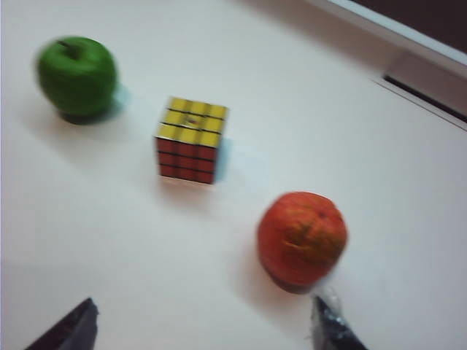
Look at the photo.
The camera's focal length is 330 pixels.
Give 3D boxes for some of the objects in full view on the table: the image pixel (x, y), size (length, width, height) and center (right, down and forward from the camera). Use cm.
1. rubik's cube: [188, 136]; [6.5, 6.0, 6.1]; [-4.2, -3.0, 35.0] cm

